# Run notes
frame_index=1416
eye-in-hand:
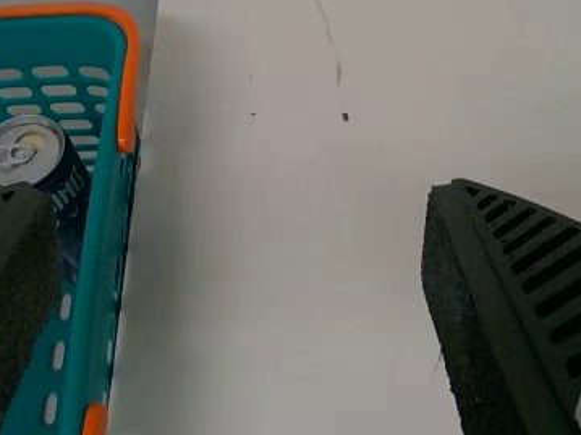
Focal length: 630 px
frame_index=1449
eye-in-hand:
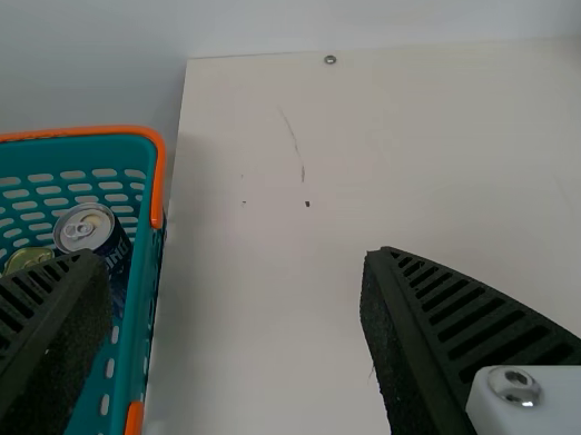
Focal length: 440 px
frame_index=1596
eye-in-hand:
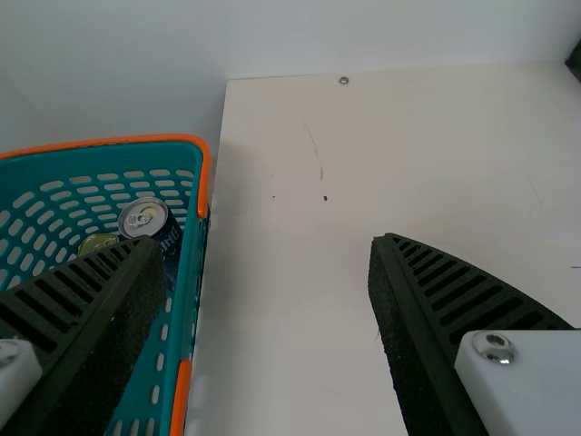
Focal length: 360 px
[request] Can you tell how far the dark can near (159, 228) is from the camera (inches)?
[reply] Close to 14.7 inches.
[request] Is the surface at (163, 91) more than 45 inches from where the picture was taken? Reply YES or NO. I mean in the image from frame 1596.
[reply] NO
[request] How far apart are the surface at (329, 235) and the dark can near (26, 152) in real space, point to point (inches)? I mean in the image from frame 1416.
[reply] About 7.5 inches.
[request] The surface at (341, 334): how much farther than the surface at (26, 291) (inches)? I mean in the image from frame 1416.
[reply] About 9.1 inches further away.
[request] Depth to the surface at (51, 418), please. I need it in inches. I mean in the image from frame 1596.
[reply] It's about 2.4 inches away.
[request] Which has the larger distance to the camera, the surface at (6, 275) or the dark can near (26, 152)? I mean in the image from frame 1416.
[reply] The dark can near (26, 152) lies farther out.
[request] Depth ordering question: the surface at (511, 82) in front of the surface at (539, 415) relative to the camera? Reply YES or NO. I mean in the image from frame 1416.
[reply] NO
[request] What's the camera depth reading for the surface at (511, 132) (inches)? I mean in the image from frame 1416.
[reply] I'd estimate 15.1 inches.
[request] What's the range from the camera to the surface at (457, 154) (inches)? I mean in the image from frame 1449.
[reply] Somewhere near 16.9 inches.
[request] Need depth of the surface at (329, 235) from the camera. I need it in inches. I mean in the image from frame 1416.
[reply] Looks like 14.2 inches.
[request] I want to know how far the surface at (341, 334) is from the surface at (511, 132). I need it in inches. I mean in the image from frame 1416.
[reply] About 6.4 inches, straight-line.
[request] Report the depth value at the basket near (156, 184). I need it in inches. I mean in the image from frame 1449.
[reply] 13.0 inches from the camera.
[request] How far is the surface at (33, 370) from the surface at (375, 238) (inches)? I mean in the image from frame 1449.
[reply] Straight line: 12.9 inches.
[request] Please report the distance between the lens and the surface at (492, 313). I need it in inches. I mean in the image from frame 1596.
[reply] 3.2 inches or so.
